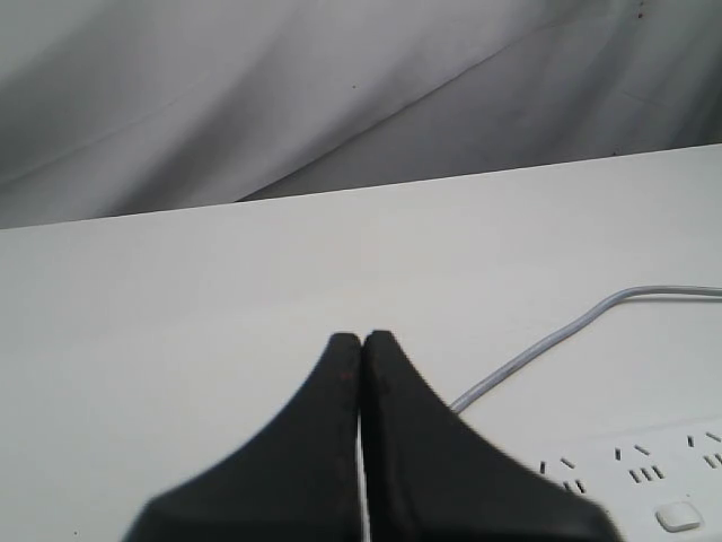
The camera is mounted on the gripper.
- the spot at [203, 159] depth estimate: 93.3 centimetres
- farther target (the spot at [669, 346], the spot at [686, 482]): the spot at [669, 346]
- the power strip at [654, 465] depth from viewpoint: 27.8 centimetres
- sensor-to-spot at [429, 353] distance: 41.8 centimetres
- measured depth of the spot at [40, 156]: 86.5 centimetres
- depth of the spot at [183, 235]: 64.2 centimetres
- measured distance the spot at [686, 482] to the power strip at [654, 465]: 1.6 centimetres
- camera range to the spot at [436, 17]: 91.5 centimetres
